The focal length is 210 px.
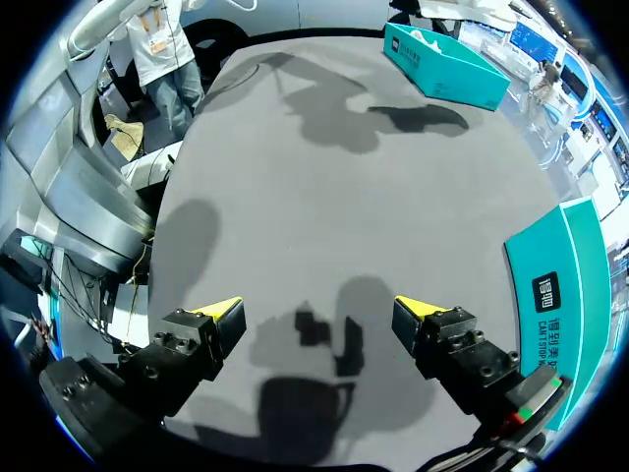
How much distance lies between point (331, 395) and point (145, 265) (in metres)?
0.69

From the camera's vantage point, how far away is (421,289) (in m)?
0.24

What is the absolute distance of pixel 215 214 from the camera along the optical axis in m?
0.30

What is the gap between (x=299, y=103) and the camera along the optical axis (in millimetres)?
406

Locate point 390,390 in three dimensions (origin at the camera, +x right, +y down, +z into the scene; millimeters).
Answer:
(89, 206, 188)

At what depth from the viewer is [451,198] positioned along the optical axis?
294 mm

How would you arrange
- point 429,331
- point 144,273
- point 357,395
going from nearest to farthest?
1. point 429,331
2. point 357,395
3. point 144,273

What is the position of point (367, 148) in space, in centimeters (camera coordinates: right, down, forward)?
(8.4, -13.5, 34.0)

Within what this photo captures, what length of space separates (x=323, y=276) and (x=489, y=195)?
34.2cm

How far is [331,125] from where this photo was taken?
36.8 cm

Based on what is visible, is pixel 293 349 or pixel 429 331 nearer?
pixel 429 331

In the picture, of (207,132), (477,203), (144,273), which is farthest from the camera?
(144,273)

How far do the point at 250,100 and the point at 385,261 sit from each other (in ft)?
1.54

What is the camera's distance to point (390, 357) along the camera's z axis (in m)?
0.21

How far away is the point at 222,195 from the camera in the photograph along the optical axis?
31.5 cm

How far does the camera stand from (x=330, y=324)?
231 mm

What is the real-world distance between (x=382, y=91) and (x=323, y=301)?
487 mm

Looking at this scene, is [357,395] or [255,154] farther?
[255,154]

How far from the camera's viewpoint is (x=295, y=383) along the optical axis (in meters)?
0.20

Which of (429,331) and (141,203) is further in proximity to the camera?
(141,203)

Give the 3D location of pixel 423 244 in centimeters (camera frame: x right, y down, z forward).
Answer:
(14.6, 2.5, 26.5)

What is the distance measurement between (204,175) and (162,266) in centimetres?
18.1

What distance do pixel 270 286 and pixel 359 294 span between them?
0.11m
